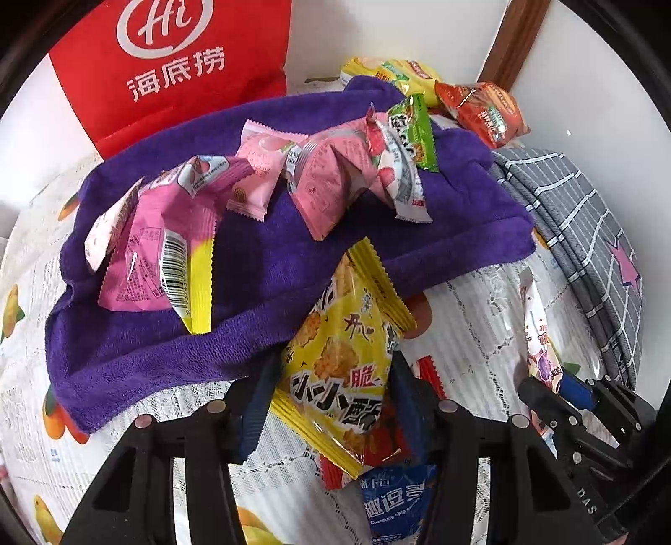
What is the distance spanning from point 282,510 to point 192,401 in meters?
0.079

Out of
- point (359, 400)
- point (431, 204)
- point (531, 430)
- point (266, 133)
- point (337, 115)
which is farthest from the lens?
point (337, 115)

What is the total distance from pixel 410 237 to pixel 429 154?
0.286 ft

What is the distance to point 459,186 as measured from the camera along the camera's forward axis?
191 millimetres

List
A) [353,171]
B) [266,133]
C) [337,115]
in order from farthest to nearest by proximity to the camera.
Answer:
[337,115] > [266,133] > [353,171]

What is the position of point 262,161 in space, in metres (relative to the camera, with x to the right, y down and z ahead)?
(-0.045, -0.086, 0.150)

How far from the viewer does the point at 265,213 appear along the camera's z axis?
0.163 meters

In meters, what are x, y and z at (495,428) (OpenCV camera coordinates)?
(0.054, 0.045, 0.063)

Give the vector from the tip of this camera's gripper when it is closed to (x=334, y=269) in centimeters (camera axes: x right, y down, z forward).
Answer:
(0.2, -4.8, 2.5)

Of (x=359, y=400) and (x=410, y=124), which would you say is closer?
(x=359, y=400)

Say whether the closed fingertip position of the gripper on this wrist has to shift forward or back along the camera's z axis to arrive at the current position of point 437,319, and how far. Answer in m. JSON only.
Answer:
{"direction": "forward", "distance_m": 0.021}

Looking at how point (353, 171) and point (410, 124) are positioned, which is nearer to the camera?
point (353, 171)

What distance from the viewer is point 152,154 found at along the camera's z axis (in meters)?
0.168

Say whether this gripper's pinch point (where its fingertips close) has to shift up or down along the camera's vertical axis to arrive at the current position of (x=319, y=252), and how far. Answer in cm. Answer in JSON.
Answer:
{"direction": "up", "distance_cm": 5.9}

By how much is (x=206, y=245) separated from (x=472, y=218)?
0.627ft

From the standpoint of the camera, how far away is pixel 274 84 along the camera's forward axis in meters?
0.203

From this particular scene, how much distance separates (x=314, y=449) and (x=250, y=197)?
0.159 meters

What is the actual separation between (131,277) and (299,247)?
10.5 cm

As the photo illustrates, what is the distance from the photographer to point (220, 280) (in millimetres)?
145

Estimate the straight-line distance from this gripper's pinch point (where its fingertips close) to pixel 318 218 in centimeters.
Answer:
8.1

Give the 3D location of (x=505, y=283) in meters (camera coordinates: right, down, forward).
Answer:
(0.137, -0.007, 0.169)

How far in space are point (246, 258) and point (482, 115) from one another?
1.069 feet

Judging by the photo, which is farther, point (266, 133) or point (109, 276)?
point (266, 133)

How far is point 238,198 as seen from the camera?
16.1cm

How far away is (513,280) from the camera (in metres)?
0.172

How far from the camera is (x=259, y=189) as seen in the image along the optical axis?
0.512 ft

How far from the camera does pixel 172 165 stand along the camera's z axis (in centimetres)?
17.9
